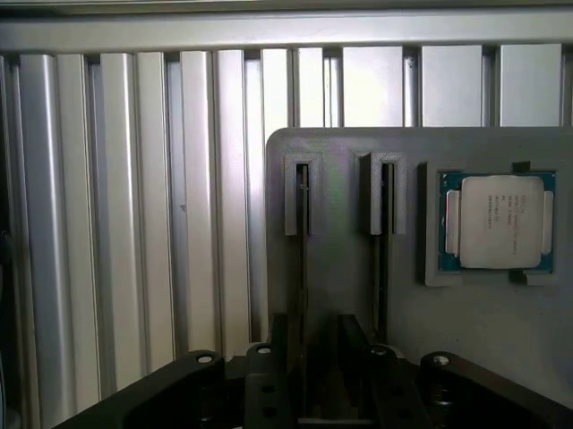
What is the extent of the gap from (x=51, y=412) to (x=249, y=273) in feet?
0.429

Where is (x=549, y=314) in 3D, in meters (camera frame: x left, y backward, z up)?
(-0.131, -0.173, -0.047)

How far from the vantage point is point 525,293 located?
0.565 ft

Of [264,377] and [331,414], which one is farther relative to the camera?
[331,414]

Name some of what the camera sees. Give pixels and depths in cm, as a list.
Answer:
- grey holder tray (346, 147): 16.9 cm

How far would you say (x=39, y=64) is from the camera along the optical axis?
0.588 feet

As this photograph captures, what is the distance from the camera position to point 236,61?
0.179 metres

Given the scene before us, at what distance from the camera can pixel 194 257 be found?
0.184 m

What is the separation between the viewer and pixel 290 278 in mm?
173

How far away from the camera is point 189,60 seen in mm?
179

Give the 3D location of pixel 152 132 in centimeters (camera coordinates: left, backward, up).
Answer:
(6.9, -18.2, 4.5)

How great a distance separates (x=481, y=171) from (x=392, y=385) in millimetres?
125

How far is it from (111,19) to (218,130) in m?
0.079

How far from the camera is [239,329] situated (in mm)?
186

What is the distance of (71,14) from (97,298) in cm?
14.8

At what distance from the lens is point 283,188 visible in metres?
0.168

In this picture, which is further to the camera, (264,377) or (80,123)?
(80,123)
